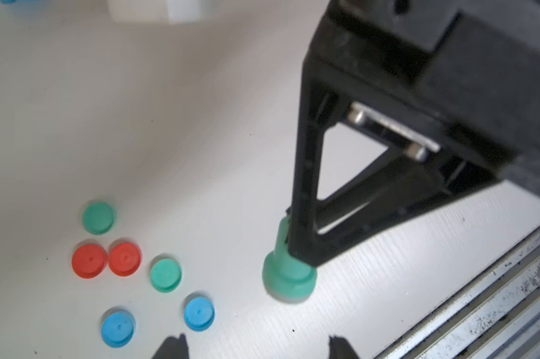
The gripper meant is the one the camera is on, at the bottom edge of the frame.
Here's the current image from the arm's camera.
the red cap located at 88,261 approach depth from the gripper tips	145 mm.
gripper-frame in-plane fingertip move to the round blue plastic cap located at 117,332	Left by 116 mm and down by 142 mm.
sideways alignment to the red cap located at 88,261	Left by 140 mm.
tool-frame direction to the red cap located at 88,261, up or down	Down.
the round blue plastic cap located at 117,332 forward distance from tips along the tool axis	119 mm.
